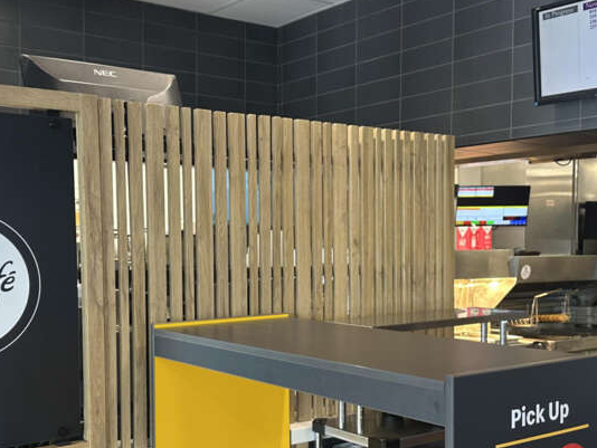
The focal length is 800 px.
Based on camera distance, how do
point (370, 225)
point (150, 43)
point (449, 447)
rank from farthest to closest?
point (150, 43) > point (370, 225) > point (449, 447)

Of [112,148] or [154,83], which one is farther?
[154,83]

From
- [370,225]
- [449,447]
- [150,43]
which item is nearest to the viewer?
[449,447]

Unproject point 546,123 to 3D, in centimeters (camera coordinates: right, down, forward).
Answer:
(129, -52, 430)

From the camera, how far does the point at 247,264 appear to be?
2480 millimetres

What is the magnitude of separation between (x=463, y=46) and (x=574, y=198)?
1.89 m

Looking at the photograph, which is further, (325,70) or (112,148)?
(325,70)

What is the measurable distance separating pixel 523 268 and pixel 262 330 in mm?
3577

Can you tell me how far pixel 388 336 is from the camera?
75.2 inches

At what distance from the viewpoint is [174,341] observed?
2.11 m

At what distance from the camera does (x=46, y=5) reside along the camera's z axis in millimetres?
4936

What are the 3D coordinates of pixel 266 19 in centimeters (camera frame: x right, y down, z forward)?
(-23, -144, 581)

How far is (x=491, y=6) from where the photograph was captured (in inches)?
179

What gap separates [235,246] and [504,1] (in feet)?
8.96

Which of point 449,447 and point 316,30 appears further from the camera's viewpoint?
point 316,30

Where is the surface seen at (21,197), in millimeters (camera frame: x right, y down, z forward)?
(-718, -68, 2063)

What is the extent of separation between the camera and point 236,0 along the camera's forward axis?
534 cm

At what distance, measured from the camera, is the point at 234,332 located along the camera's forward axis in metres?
2.05

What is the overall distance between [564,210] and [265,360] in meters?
4.72

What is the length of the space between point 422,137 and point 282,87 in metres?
3.21

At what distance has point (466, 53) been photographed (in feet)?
15.4

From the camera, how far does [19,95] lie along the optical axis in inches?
81.6

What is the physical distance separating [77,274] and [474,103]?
3.06 m
